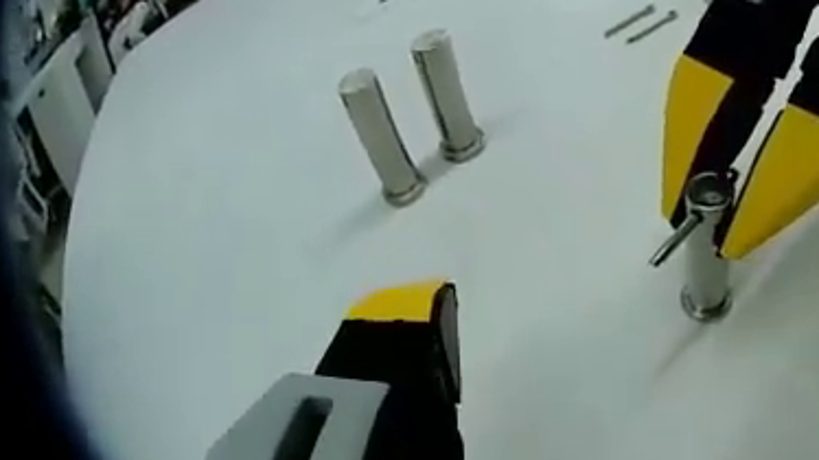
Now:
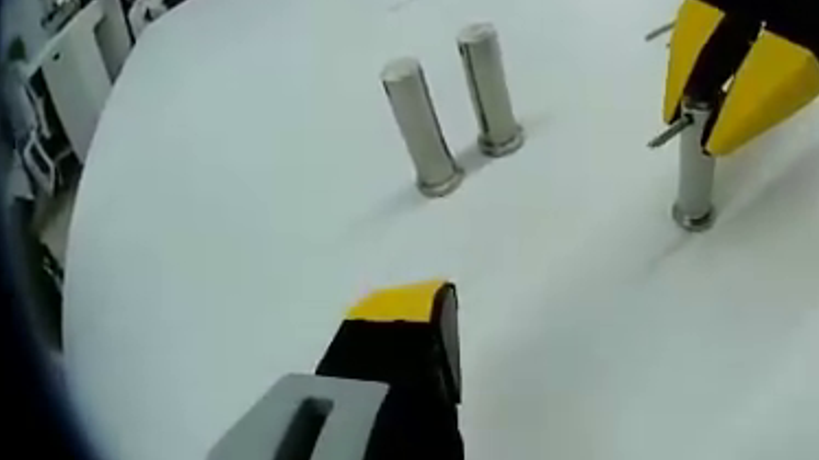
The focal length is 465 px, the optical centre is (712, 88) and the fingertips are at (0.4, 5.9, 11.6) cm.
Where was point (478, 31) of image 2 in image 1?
[431, 39]
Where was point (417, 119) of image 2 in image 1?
[376, 129]
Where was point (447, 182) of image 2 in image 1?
[411, 191]
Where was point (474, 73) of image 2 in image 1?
[430, 80]
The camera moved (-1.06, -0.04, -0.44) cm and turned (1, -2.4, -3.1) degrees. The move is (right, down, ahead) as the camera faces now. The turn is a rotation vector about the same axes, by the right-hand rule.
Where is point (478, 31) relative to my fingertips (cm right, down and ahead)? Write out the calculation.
In image 1: (431, 39)
Lens distortion: too large to triangulate
Estimated depth ≈ 19.1 cm
Right of the camera ≈ -10.7 cm
Down from the camera ≈ -2.6 cm
Offset = (right, down, depth) − fingertips = (-10.7, -2.6, 19.1) − (0.4, 5.9, 11.6) = (-11.1, -8.5, 7.5) cm
Between the fingers? no
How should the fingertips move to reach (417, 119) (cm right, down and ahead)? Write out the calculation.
In image 1: (376, 129)
Lens distortion: too large to triangulate
Estimated depth ≈ 17.1 cm
Right of the camera ≈ -12.8 cm
Down from the camera ≈ 1.3 cm
Offset = (right, down, depth) − fingertips = (-12.8, 1.3, 17.1) − (0.4, 5.9, 11.6) = (-13.2, -4.6, 5.5) cm
Between the fingers? no
